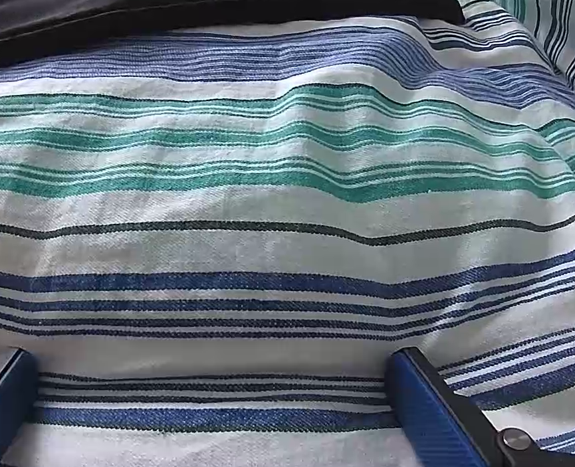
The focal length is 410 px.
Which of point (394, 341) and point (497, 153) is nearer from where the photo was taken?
point (394, 341)

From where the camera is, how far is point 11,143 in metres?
0.115

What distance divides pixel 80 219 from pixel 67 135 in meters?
0.042

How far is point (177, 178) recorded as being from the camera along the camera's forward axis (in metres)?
0.108

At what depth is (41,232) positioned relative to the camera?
94 millimetres

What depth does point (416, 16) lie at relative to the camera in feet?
0.726

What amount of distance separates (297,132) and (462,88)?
114mm

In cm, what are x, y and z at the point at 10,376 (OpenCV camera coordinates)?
(-5.8, 3.2, 6.9)

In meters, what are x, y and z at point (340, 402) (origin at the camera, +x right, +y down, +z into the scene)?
(0.012, 0.035, 0.081)

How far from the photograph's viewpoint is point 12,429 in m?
0.067

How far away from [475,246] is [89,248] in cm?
10.3

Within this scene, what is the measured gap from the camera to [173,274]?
9.0 cm

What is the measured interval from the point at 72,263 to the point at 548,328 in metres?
0.127

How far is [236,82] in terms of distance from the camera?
0.152 m

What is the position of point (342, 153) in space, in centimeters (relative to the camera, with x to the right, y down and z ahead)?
(1.7, -2.4, 12.0)

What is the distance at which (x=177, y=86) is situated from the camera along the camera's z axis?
148 millimetres

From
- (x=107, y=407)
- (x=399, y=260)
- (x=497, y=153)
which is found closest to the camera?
(x=107, y=407)

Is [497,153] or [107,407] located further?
[497,153]

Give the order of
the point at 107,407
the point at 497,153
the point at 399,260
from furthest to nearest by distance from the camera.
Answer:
1. the point at 497,153
2. the point at 399,260
3. the point at 107,407

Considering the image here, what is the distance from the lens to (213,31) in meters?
0.182

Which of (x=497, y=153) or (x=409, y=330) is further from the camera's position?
(x=497, y=153)

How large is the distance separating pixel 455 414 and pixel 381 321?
1.14 inches

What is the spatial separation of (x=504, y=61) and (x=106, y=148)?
22.0 centimetres
